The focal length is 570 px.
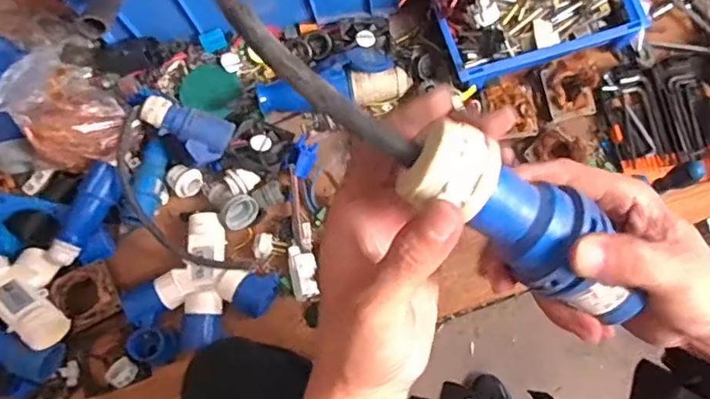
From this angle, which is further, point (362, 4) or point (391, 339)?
point (362, 4)

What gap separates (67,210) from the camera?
90.7 centimetres

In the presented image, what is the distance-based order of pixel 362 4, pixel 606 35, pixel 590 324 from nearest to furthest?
1. pixel 590 324
2. pixel 606 35
3. pixel 362 4

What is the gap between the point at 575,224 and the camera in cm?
24.0

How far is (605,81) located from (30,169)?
35.44 inches

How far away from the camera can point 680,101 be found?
872 mm

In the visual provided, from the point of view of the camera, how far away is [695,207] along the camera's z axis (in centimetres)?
85.3

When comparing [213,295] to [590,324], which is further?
[213,295]

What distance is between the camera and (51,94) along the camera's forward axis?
816 millimetres

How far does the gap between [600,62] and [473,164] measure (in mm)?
835

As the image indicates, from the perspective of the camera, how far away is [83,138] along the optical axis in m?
0.853

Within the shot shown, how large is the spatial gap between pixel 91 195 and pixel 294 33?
0.387 m

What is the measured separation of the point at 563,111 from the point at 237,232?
531 mm

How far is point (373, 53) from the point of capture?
889 millimetres

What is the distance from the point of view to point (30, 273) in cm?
85.8

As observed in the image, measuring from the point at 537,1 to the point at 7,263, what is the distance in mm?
846

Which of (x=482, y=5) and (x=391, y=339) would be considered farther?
(x=482, y=5)

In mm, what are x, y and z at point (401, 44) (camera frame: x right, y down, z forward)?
(82, -260, 952)

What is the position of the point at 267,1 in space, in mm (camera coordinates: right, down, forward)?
(-139, -331, 976)

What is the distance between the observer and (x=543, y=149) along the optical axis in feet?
2.810

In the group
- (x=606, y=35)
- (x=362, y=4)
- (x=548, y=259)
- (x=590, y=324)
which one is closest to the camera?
(x=548, y=259)

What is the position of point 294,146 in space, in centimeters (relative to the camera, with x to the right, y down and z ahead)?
(-9.0, -8.3, 92.0)

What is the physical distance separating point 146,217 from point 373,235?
0.653 metres
